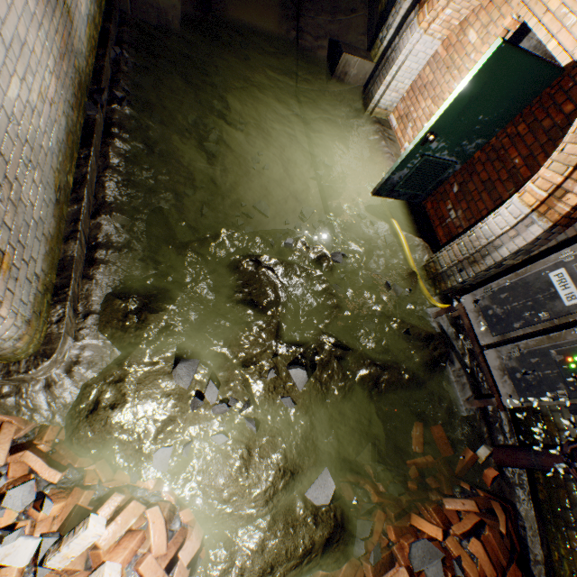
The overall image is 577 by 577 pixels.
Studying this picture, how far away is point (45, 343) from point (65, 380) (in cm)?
34

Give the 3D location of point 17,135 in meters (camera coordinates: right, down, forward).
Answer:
(-1.60, -0.90, 1.70)

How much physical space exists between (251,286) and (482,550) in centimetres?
314

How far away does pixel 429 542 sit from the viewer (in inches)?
98.6

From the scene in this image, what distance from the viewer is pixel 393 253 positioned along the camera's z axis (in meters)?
4.39

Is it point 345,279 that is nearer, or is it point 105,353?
point 105,353

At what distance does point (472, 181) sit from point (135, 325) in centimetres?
457

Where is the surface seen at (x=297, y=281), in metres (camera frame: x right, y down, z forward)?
(0.10, -0.08, 3.39)

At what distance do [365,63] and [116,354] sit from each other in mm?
6374

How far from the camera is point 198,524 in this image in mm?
2252

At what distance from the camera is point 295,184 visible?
184 inches

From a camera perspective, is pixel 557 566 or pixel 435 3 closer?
pixel 557 566

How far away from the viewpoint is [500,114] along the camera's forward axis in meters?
3.42

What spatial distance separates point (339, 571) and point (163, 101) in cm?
581

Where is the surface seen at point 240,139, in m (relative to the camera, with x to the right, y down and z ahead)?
(-0.78, -2.43, 4.69)

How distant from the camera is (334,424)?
9.82 feet

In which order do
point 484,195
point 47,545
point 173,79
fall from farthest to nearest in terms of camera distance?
point 173,79 → point 484,195 → point 47,545

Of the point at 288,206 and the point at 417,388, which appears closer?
the point at 417,388

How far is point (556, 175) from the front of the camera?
8.95 feet

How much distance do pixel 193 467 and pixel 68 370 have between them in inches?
49.5

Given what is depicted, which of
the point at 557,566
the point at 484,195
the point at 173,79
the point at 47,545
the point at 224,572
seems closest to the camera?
the point at 47,545

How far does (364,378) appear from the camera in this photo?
3109mm

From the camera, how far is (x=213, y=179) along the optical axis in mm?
3986
